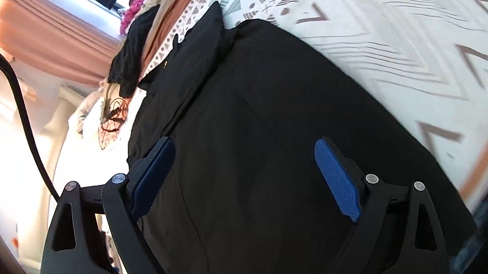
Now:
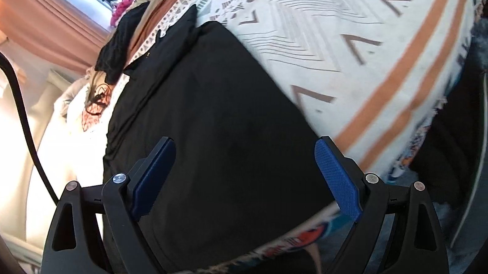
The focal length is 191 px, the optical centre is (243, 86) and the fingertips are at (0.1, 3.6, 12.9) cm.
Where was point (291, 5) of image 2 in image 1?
out of view
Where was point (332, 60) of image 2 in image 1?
[456, 82]
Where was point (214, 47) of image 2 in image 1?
[266, 56]
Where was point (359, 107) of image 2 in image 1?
[484, 145]
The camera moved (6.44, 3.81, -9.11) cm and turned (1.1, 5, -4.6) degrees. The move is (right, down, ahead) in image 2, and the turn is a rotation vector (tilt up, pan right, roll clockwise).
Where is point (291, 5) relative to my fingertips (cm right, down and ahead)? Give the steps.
Same point in image 1: out of view, so can't triangulate
Depth by eye ≈ 26.2 cm
Right of the camera ≈ 7.1 cm
Down from the camera ≈ -12.2 cm
Offset = (right, down, depth) - fingertips = (7.1, -12.2, 26.2) - (0.1, 3.6, 12.9) = (7.0, -15.8, 13.3) cm
Is that point where the fingertips would close? no
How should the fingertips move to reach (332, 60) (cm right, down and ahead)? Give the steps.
Same point in image 1: (456, 82)
Lens distortion: too large to triangulate
Depth by eye ≈ 18.0 cm
Right of the camera ≈ 9.1 cm
Down from the camera ≈ -2.7 cm
Offset = (right, down, depth) - fingertips = (9.1, -2.7, 18.0) - (0.1, 3.6, 12.9) = (9.0, -6.3, 5.1) cm
Is that point where the fingertips would close? no
